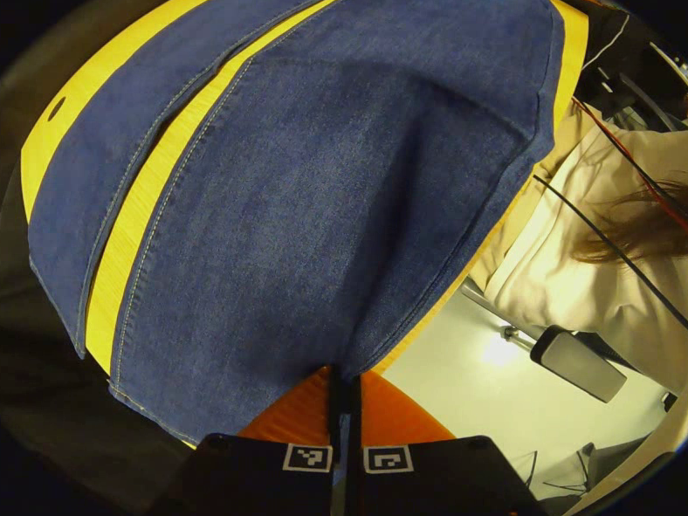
1. Is it pixel (460, 446) or pixel (423, 284) that's farther from the camera?
pixel (423, 284)
2. In terms of distance to the camera, which is greater: pixel (480, 231) or pixel (557, 402)?
pixel (557, 402)
3. How far is pixel (239, 457) located from pixel (423, 284)? Measure in inches.
around 4.3 in
